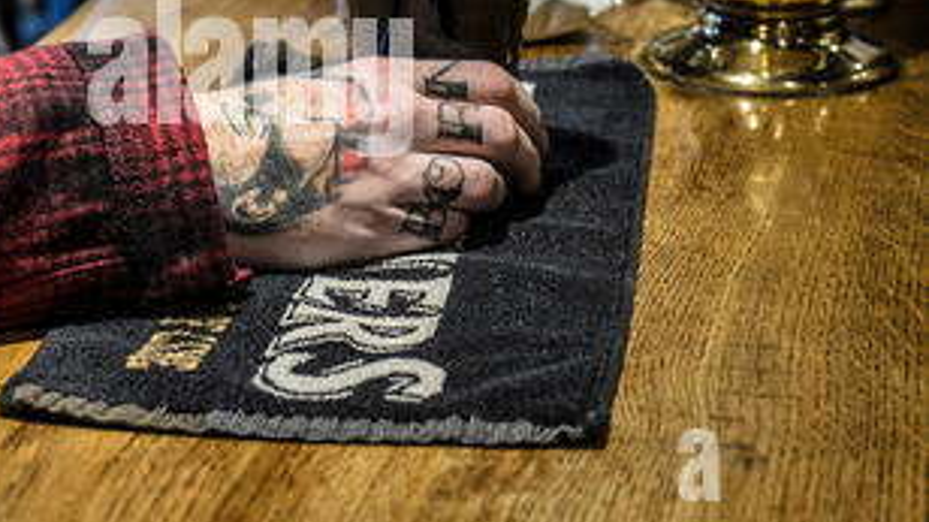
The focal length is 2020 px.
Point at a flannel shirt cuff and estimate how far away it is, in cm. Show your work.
Position in the image: (158, 173)
Endpoints: (122, 40), (191, 300)
Size in the image = √((191 − 122)² + (300 − 40)²) = 269 px
Real size ≈ 10.2 cm
Depth = focal length × real size / size in the image = 2020 × 10.2 / 269 = 76.6 cm
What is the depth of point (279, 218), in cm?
77.8
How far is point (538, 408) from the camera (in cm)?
68.1
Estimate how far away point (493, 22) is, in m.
0.862
